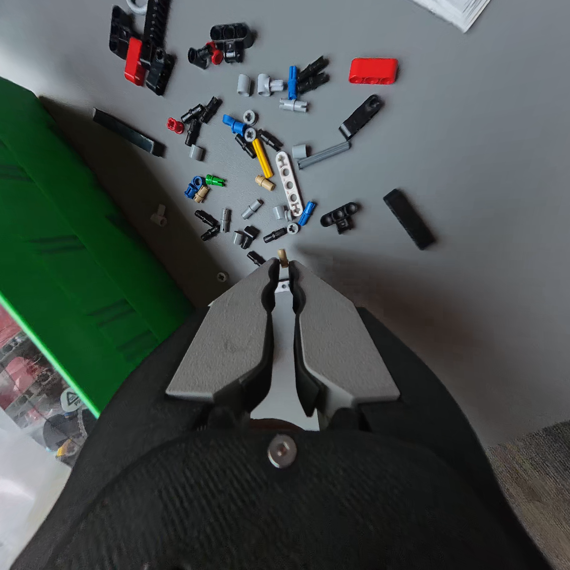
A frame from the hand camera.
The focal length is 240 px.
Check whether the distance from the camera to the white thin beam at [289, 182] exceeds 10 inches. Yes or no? No.
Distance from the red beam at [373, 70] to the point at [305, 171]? 5.7 centimeters.
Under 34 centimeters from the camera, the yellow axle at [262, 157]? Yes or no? Yes.
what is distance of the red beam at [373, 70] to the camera 12.2 centimeters.
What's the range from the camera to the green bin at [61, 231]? 13.7 centimeters.
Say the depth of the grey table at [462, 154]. 12.9 centimeters.
